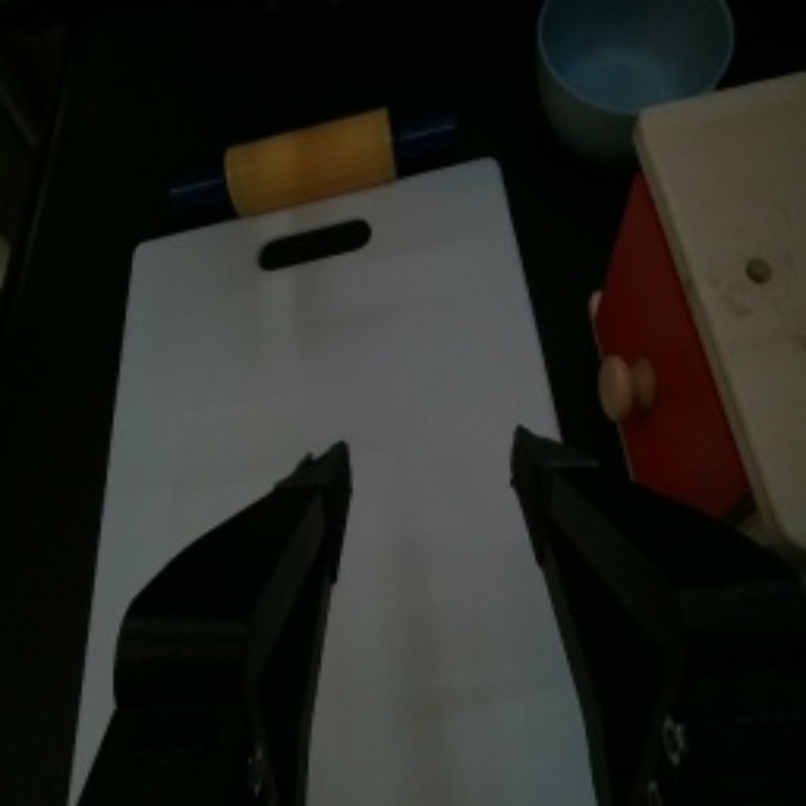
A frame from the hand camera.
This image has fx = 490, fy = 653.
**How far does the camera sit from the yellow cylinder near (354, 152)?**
Roughly 32.0 centimetres.

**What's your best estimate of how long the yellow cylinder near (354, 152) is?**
It's about 11.1 centimetres long.

